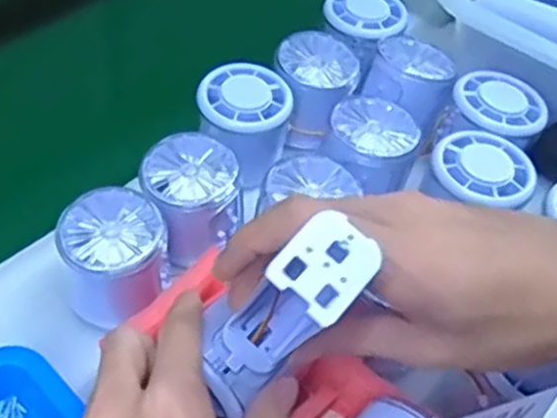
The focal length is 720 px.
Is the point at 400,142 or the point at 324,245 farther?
the point at 400,142

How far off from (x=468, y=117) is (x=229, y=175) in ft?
0.51

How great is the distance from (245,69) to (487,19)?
0.16 meters

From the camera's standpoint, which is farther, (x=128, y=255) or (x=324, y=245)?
(x=128, y=255)

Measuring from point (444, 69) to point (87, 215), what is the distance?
25.5 cm

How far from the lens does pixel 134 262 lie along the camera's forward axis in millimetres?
358

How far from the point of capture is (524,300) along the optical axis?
0.28m

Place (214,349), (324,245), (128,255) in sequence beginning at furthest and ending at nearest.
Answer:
(128,255), (214,349), (324,245)

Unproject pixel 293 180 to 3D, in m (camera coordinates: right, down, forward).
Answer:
(0.008, -0.016, 0.402)

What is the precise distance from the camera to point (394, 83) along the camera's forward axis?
465 mm

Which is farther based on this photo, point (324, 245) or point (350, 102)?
point (350, 102)

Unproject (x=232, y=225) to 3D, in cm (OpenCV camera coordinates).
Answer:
(-2.7, 1.0, 41.4)

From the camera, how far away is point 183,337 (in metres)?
0.28

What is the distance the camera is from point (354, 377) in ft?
1.12

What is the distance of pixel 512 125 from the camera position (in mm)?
448

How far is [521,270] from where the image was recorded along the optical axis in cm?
28.1

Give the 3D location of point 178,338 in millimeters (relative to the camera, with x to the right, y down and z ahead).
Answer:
(-39, 50, 280)

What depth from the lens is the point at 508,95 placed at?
0.46 meters

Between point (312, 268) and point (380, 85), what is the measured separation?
0.26 m

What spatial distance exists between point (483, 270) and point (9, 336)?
0.798ft

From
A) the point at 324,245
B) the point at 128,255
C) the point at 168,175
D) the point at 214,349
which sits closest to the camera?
the point at 324,245

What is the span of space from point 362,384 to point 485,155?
0.16m

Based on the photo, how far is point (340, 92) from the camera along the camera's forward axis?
45.7cm
